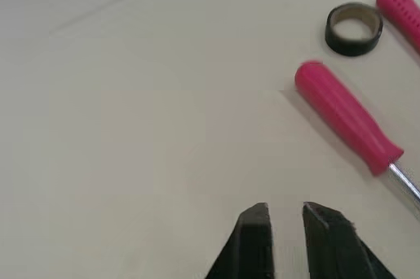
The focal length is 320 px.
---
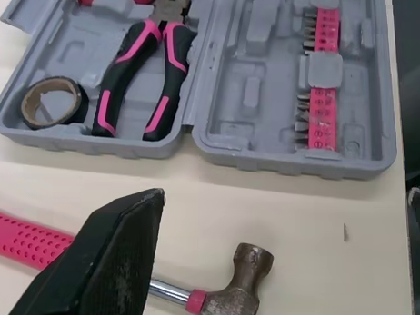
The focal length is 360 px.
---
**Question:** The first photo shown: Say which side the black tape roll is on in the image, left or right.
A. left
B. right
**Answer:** B

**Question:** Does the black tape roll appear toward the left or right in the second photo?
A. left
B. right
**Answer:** A

